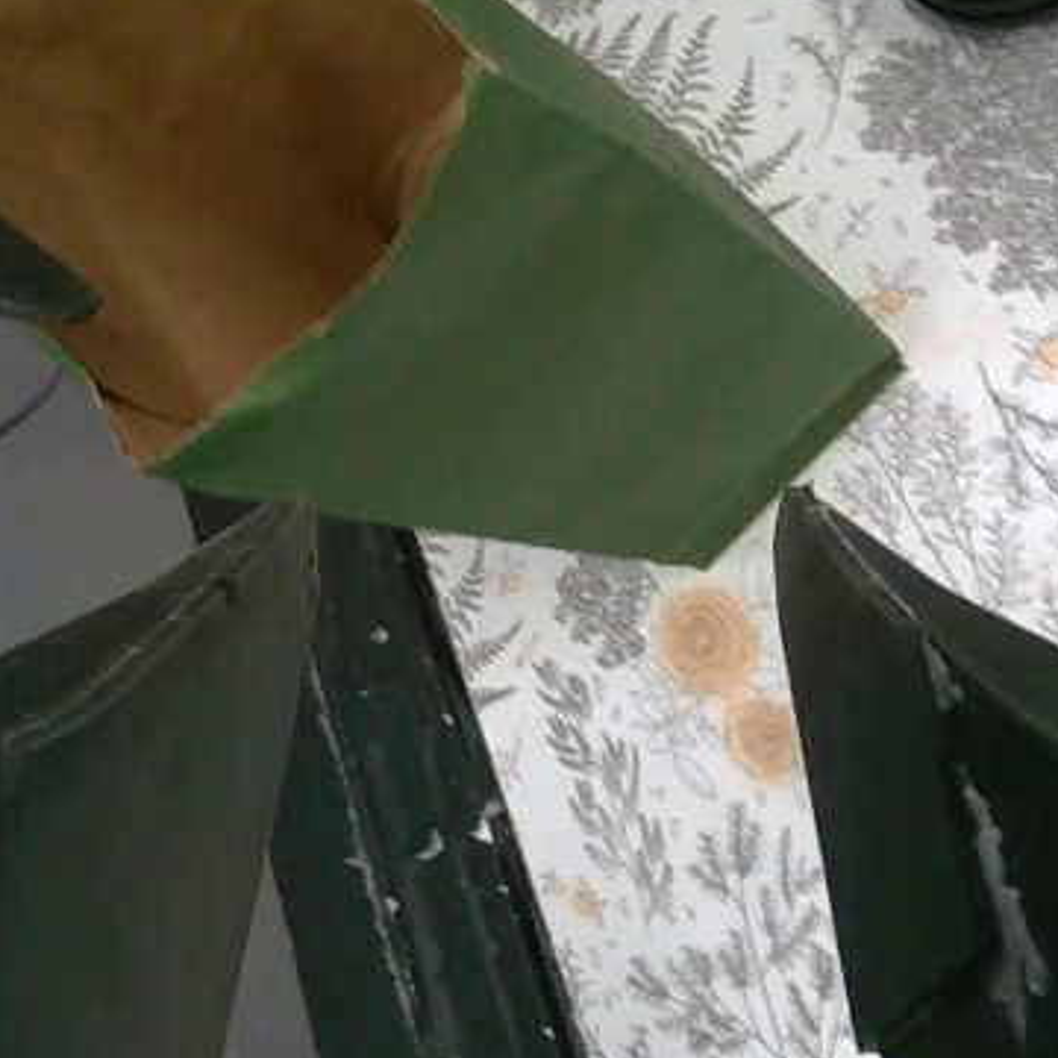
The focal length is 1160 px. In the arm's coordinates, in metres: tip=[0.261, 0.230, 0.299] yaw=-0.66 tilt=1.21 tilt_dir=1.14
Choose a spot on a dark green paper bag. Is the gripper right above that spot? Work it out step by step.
Dark green paper bag: at (421, 286)
Where the gripper would land: (1000, 633)
Offset right in the image: about -0.052 m
Offset up in the image: about 0.054 m
Image right, in the arm's axes = (cos(yaw), sin(yaw)) = (cos(-0.66), sin(-0.66)) = (0.790, -0.613)
Image up, in the arm's axes = (-sin(yaw), cos(yaw)) = (0.613, 0.790)
Move = offset right * image right + offset up * image up = -0.052 * (0.790, -0.613) + 0.054 * (0.613, 0.790) = (-0.008, 0.075) m
Goal = tip + move = (0.261, 0.230) + (-0.008, 0.075) = (0.253, 0.305) m
Distance to move = sqrt((-0.008)^2 + 0.075^2) = 0.075 m
Lined up (within 0.02 m)? 0.075 >= 0.02, so no
